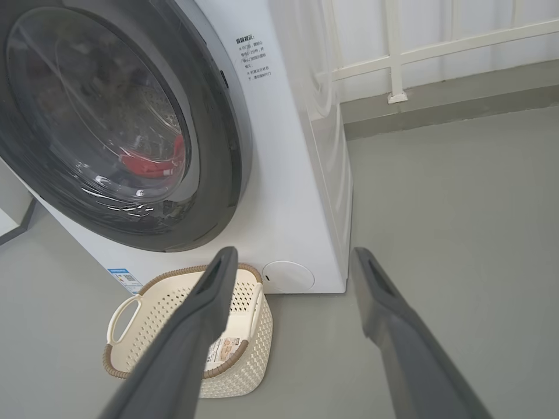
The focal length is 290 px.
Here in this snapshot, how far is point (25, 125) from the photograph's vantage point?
444 mm

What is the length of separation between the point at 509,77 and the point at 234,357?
47.84 inches

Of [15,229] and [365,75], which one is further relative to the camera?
[15,229]

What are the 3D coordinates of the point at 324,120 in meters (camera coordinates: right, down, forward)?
(0.075, -0.147, 0.475)

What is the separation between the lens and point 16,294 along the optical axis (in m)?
0.981

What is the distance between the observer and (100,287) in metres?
0.850

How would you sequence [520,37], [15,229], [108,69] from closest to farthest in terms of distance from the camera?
[108,69], [520,37], [15,229]

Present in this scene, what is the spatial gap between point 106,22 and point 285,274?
1.480 ft

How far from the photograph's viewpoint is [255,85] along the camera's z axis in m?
0.328

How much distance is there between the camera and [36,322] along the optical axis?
2.665 ft

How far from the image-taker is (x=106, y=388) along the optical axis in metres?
0.564

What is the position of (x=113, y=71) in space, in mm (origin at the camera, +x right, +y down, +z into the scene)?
(-236, -197, 405)

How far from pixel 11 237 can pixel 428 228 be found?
1868 millimetres

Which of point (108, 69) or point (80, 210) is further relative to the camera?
point (80, 210)

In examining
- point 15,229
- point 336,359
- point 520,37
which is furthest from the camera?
point 15,229

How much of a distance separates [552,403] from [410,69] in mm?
1079

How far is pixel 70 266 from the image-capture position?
100.8 cm

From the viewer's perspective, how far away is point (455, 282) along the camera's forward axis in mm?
511

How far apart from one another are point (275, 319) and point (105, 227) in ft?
1.182

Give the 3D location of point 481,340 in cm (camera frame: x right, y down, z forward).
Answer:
(30.8, 20.0, 42.3)

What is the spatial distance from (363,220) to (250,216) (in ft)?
1.178

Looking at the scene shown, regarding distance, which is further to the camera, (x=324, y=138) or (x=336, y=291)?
(x=336, y=291)

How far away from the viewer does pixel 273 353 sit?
0.514 meters
